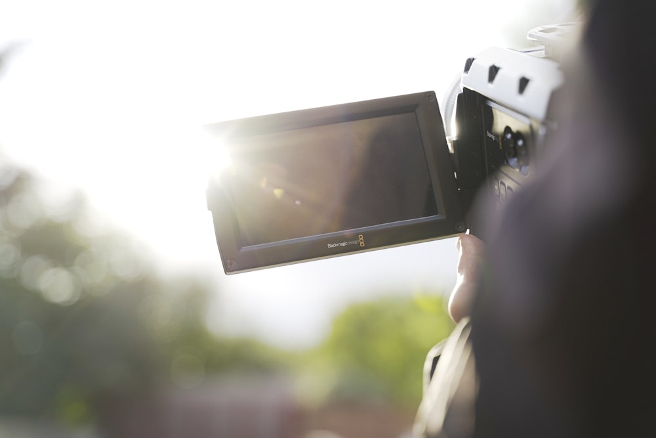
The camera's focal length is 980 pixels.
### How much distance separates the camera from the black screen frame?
Around 0.555 m

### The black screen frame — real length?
Around 0.137 m

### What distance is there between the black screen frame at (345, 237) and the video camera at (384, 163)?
Around 0.048 m

